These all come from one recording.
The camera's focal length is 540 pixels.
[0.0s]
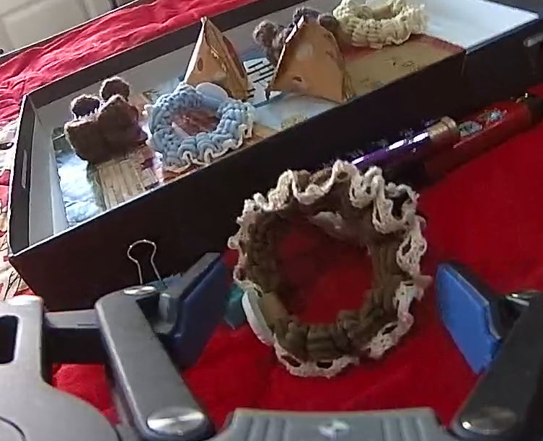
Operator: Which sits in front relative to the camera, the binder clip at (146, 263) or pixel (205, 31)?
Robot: binder clip at (146, 263)
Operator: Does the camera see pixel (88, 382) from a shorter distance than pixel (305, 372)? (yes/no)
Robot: No
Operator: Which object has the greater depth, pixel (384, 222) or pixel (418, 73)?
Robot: pixel (418, 73)
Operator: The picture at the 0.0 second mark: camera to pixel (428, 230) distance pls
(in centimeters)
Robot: 21.1
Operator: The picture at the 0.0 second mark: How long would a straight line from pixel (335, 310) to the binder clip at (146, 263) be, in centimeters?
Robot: 8.7
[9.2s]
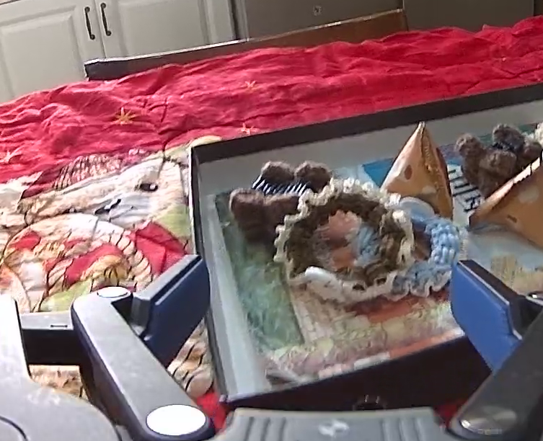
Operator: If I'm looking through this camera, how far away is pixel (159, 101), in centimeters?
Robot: 52.6
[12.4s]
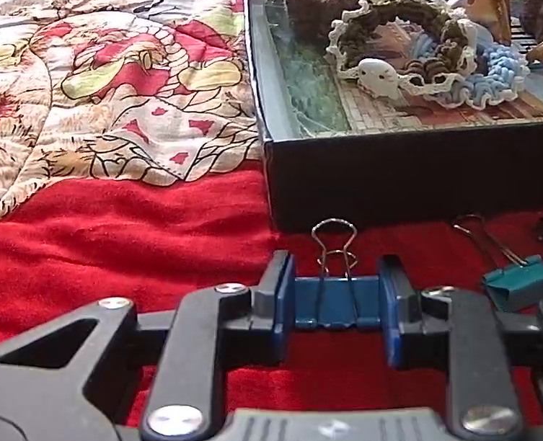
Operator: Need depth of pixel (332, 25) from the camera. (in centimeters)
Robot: 25.7
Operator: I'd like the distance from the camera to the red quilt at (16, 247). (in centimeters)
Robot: 18.7
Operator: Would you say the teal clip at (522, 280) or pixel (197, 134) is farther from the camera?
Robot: pixel (197, 134)
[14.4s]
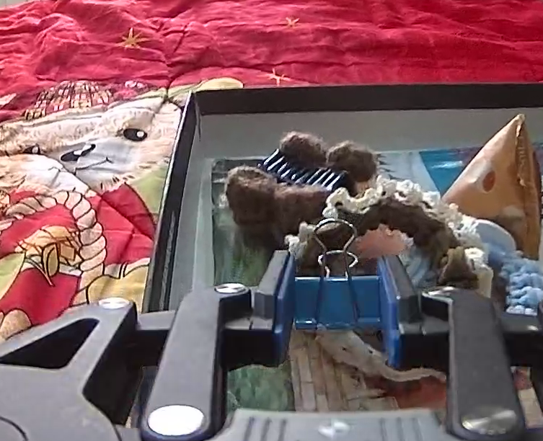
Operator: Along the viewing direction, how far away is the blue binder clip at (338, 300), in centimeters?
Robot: 12.4
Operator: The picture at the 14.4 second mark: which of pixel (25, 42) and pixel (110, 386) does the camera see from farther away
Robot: pixel (25, 42)
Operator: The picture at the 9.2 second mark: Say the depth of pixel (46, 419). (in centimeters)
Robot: 6.4
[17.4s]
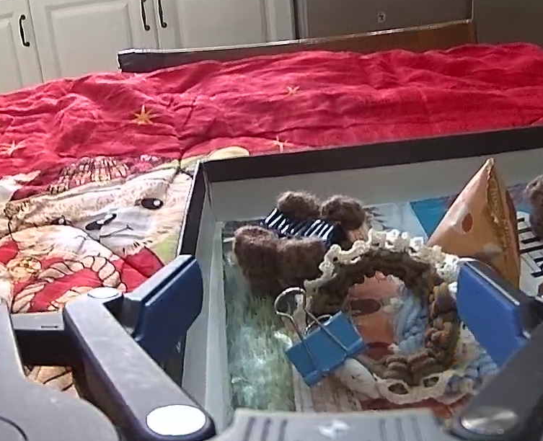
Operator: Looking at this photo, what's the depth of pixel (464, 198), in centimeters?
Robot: 23.3
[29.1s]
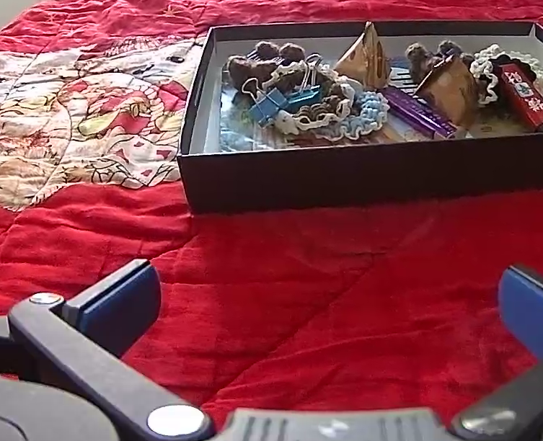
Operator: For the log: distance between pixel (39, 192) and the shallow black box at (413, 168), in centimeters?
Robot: 24.7
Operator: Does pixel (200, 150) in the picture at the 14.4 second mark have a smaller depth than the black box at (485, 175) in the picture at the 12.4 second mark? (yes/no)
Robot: No
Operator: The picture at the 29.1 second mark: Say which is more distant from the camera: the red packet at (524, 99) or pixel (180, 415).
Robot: red packet at (524, 99)
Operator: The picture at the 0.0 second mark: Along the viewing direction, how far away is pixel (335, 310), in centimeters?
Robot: 18.1
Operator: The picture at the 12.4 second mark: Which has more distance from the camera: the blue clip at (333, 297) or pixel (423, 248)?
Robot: pixel (423, 248)
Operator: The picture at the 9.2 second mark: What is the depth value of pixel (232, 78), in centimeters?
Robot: 55.6
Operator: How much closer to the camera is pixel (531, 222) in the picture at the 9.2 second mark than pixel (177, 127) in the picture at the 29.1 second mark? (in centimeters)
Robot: 13.5
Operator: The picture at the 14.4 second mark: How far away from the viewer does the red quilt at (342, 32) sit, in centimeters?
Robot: 40.2
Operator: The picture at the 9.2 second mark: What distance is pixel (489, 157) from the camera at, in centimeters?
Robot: 31.1
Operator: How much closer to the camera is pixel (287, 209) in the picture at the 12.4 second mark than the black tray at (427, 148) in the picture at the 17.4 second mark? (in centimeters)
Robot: 11.4
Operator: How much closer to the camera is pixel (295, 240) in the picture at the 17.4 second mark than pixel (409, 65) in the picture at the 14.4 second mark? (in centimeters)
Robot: 14.2
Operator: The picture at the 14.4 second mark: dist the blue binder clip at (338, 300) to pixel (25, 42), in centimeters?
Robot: 41.1
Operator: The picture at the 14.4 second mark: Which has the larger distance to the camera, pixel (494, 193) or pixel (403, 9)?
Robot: pixel (403, 9)
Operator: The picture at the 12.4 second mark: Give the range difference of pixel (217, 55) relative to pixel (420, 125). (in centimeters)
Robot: 6.3
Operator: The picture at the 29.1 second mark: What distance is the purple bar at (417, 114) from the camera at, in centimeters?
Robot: 37.1
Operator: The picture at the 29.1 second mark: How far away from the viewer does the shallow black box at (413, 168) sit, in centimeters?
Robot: 30.3
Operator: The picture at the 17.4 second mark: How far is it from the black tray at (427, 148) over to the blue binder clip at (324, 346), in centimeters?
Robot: 15.6
